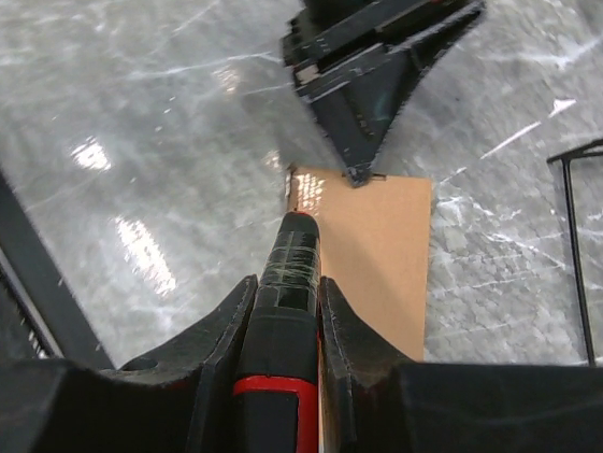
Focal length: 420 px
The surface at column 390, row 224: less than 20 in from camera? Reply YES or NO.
YES
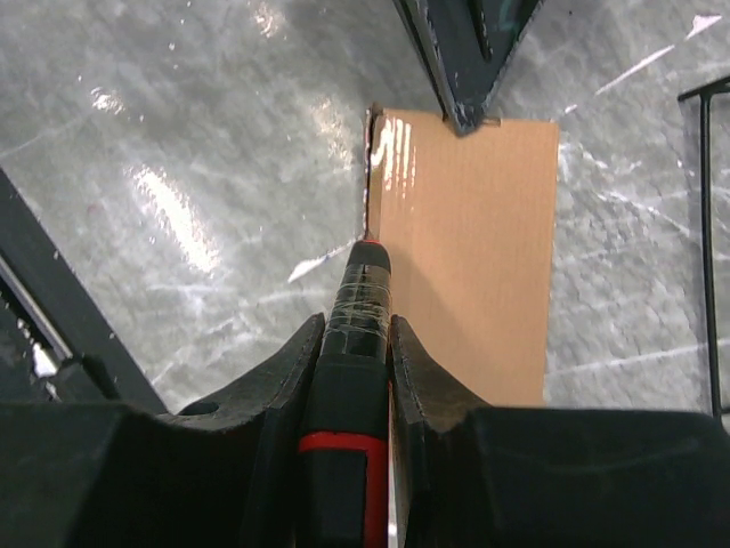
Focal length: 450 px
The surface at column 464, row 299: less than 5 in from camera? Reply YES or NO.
NO
